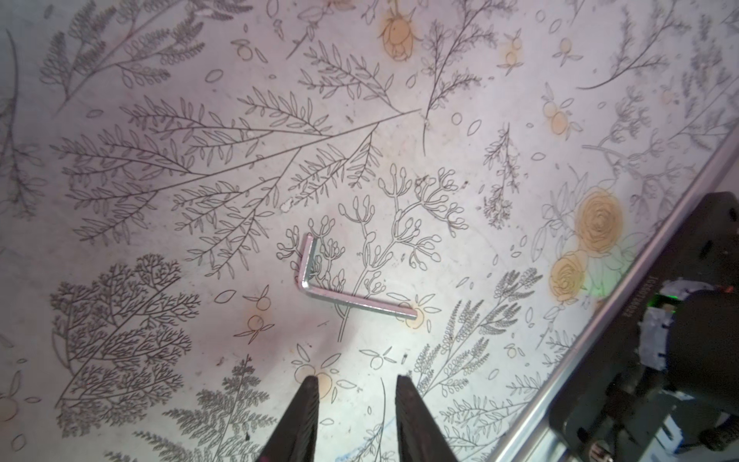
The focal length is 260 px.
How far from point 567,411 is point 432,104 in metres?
0.186

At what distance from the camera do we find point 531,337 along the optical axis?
0.157 metres

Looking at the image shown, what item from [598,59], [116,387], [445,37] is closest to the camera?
[116,387]

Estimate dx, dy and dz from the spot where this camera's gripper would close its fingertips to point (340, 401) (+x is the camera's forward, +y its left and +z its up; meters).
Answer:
(0.036, 0.008, -0.024)

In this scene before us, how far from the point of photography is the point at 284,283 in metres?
0.121

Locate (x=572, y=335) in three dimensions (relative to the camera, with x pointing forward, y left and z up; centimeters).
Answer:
(16.4, -13.7, -5.6)

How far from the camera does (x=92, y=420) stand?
0.347 ft

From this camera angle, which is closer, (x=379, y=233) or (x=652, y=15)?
(x=379, y=233)

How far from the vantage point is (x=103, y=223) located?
10.4 centimetres

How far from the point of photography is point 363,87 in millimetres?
126

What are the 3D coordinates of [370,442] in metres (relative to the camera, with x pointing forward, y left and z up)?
(0.135, -0.006, -0.098)

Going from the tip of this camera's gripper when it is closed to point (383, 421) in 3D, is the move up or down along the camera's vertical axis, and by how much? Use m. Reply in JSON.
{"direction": "down", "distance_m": 0.038}

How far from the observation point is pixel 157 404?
0.111 metres

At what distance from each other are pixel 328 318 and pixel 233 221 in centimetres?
6.1

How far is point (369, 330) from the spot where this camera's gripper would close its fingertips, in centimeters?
3.9

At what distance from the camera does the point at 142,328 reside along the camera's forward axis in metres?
0.109

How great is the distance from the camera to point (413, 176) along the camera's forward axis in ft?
0.439

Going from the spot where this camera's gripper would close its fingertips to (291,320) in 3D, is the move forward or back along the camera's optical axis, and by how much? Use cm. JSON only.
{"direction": "forward", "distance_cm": 2.8}

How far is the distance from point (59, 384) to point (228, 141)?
114mm

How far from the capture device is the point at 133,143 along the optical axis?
0.105 m

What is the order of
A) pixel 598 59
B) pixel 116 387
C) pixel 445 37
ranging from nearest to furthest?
1. pixel 116 387
2. pixel 445 37
3. pixel 598 59

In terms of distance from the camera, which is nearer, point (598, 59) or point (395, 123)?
point (395, 123)

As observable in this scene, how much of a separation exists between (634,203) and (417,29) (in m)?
0.177

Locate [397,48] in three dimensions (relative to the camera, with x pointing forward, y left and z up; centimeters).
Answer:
(12.9, -2.0, 9.0)

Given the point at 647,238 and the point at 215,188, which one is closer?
the point at 215,188

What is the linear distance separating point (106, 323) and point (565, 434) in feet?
0.803

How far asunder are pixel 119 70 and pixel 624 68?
27.5 centimetres
